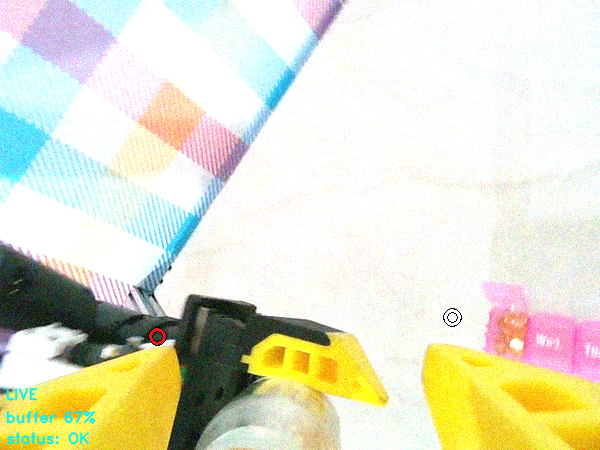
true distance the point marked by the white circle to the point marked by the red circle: 25.3 centimeters
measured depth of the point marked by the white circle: 33.1 centimeters
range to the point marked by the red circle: 20.4 centimeters
